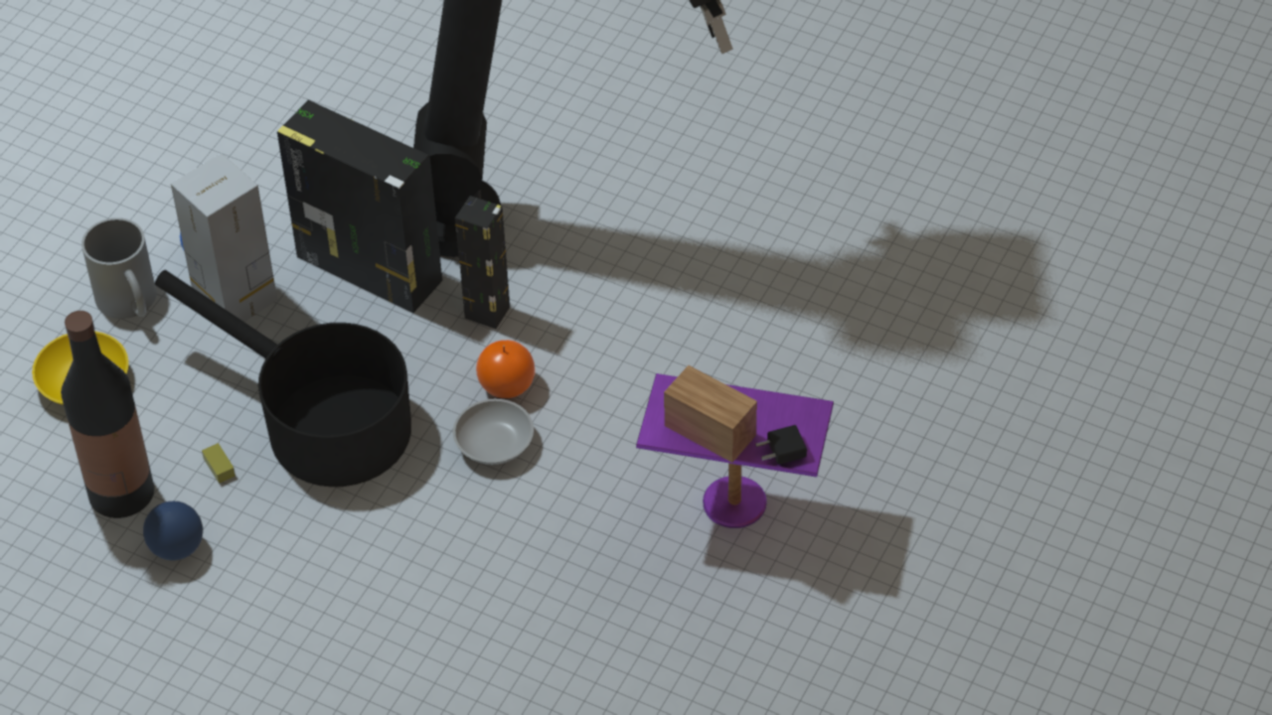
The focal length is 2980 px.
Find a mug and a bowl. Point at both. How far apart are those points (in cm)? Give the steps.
Mug: at (119, 268), depth: about 351.3 cm
Bowl: at (493, 431), depth: about 345.3 cm
Gap across the image: about 48.2 cm
Depth gap = 351.3 - 345.3 = 6.0 cm
Total distance = sqrt(gap across the image^2 + depth gap^2) = sqrt(48.2^2 + 6.0^2) = 48.6 cm
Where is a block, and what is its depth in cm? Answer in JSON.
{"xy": [219, 463], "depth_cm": 341.6}
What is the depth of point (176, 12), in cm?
391.9
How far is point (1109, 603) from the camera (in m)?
3.29
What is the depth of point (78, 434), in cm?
328.2
